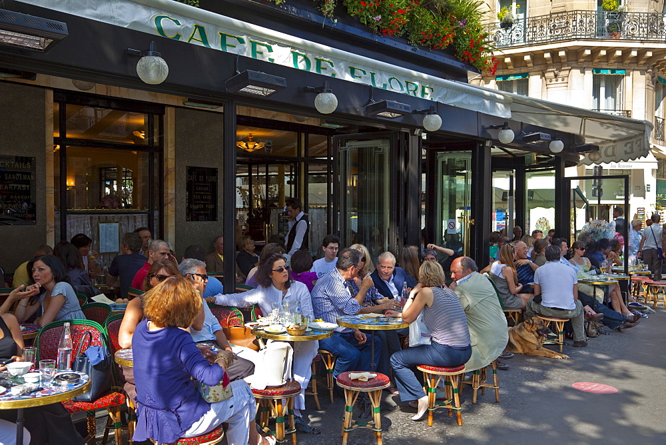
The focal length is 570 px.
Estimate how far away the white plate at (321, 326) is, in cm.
502.3
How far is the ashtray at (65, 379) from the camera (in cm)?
338.7
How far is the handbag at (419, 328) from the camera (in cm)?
525.0
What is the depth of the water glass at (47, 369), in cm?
341.6
